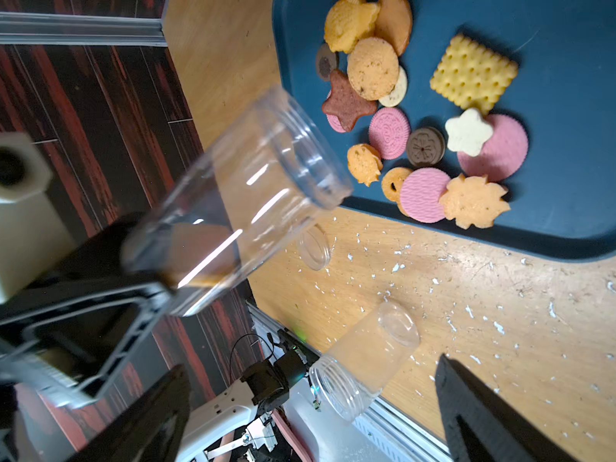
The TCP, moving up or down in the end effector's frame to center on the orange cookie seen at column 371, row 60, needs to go 4.3in up.
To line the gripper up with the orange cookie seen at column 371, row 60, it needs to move 1.9in to the right.
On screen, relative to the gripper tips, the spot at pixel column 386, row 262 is higher.
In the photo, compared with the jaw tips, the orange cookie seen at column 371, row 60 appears higher.
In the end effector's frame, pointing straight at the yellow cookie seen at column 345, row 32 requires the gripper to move up.
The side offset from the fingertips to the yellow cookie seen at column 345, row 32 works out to 1.1in to the right.
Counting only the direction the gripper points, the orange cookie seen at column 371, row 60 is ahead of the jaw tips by 7.3in.
